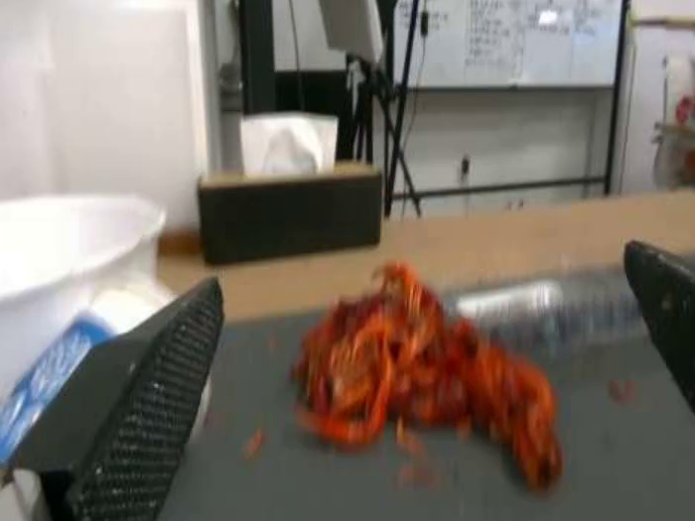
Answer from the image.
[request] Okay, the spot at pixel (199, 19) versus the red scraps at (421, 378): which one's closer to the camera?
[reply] the red scraps at (421, 378)
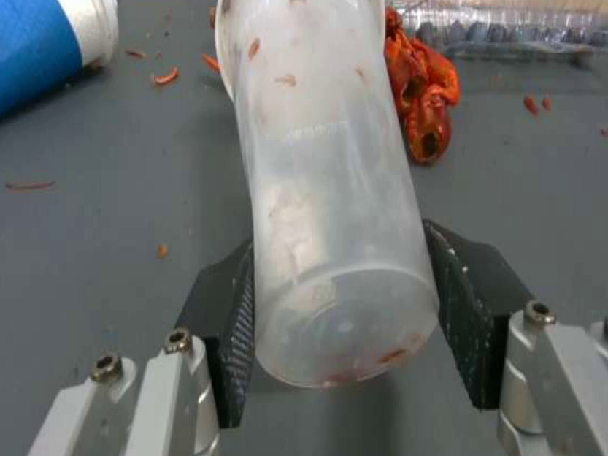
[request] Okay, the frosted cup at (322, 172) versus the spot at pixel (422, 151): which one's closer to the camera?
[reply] the frosted cup at (322, 172)
